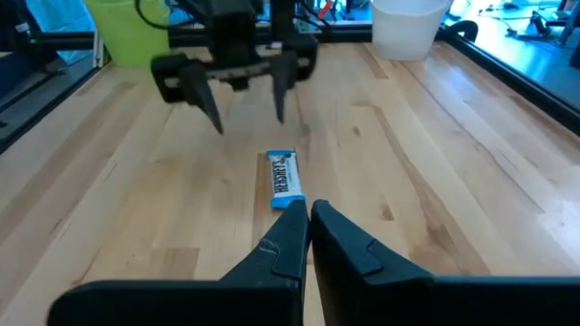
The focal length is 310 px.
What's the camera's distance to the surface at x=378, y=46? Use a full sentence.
In camera coordinates, the surface at x=378, y=46 has a depth of 64.0 centimetres.

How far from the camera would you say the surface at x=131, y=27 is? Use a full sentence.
The depth of the surface at x=131, y=27 is 55.5 centimetres.

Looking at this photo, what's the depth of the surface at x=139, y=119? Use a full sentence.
The range from the camera to the surface at x=139, y=119 is 45.0 centimetres.

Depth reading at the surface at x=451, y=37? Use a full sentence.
The camera is separated from the surface at x=451, y=37 by 70.2 centimetres.

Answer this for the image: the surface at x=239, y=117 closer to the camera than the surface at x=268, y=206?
No.

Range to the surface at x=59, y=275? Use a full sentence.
The surface at x=59, y=275 sits 24.8 centimetres from the camera.

